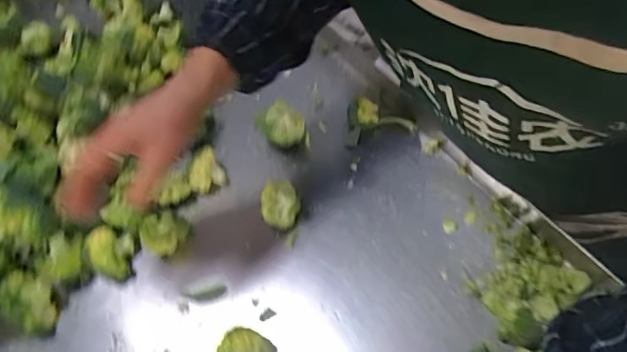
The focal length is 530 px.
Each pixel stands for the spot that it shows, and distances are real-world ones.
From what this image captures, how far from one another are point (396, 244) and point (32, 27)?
2.176 ft

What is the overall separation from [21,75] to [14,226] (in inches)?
7.77

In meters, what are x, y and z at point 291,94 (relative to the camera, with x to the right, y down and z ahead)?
(-0.028, -0.103, 0.667)

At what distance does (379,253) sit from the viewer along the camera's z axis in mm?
525

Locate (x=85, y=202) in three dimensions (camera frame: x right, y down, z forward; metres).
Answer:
(-0.207, 0.024, 0.478)

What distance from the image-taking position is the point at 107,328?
541 millimetres

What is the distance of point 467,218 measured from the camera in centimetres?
52.5

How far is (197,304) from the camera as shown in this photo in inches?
21.12

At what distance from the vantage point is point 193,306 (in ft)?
1.759

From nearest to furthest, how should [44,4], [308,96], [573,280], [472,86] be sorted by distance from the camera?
[472,86], [573,280], [308,96], [44,4]

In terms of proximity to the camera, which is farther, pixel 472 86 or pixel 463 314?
pixel 463 314

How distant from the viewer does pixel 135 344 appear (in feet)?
1.709

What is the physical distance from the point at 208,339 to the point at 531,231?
327 mm

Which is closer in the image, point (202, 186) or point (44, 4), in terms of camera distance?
point (202, 186)

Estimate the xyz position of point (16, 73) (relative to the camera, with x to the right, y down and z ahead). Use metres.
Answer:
(-0.365, -0.126, 0.646)

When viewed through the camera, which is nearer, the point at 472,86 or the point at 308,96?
the point at 472,86

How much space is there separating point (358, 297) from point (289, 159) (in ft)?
0.634

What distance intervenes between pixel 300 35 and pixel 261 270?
0.786 feet

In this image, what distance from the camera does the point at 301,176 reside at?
604 mm

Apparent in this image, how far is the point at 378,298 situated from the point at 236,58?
0.256m

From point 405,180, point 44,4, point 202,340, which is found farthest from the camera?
point 44,4

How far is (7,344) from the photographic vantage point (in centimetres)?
55.5

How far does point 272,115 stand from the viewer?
0.612 m
